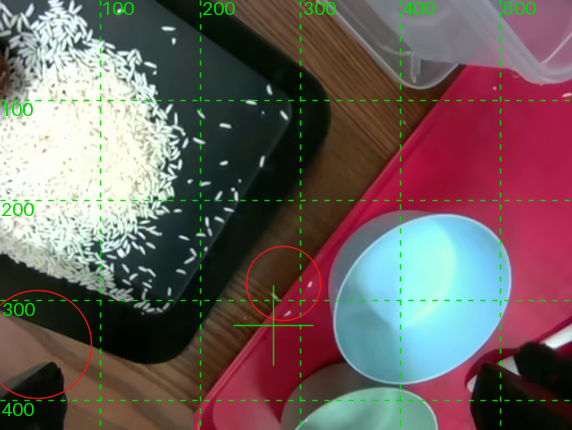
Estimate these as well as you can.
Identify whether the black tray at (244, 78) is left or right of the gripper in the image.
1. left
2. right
1
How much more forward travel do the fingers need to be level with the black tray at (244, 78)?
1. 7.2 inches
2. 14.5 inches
1
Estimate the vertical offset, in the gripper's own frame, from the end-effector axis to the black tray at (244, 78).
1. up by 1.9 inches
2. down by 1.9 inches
1
